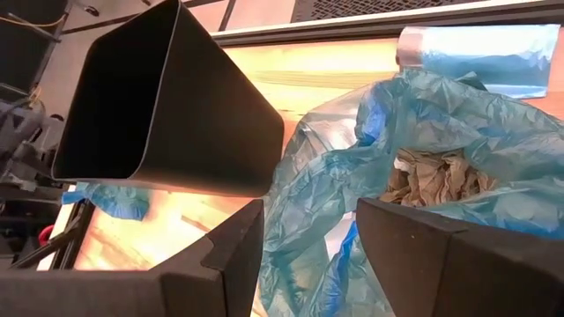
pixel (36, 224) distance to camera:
220 centimetres
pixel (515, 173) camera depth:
21 centimetres
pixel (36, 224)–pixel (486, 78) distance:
293 centimetres
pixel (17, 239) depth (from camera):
227 centimetres
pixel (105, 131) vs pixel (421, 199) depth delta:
12 centimetres
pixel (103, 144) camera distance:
38 centimetres
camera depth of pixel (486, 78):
31 centimetres
